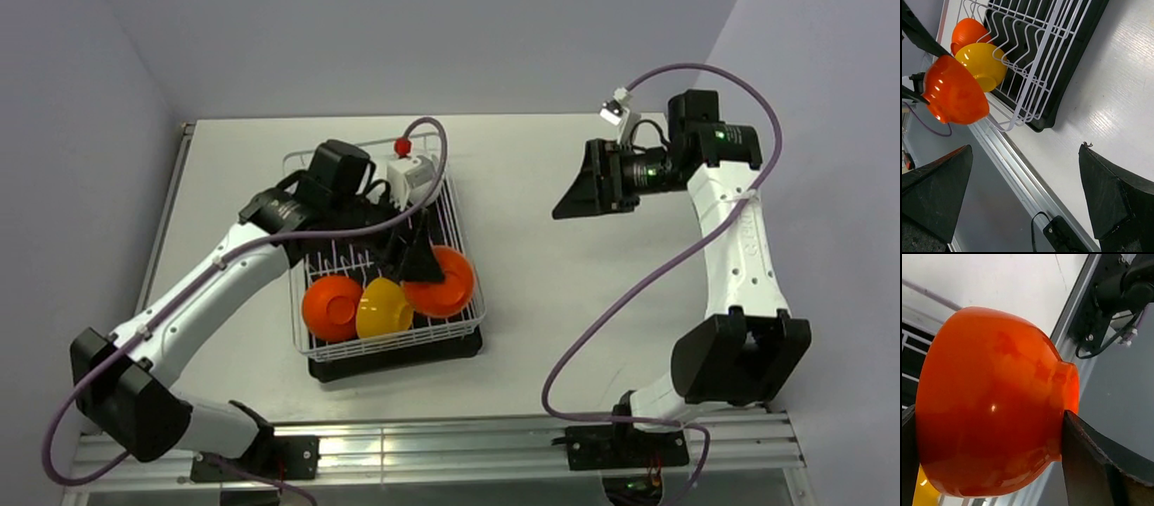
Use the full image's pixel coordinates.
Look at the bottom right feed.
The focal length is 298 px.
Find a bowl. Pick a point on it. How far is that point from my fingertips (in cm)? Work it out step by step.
Where the fingertips would meet: pixel (993, 414), depth ≈ 14.9 cm
Bowl: pixel (991, 415), depth ≈ 12.7 cm
Ahead = object depth − fingertip depth = 12.7 − 14.9 = -2.2 cm
Right of the fingertips ≈ 0.0 cm
Down from the fingertips ≈ -0.2 cm
Distance = √(ahead² + right² + down²) = √((-2.2)² + 0.0² + (-0.2)²) = 2.2 cm
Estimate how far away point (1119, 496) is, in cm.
6.9
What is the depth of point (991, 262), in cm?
41.8
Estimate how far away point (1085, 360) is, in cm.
50.5
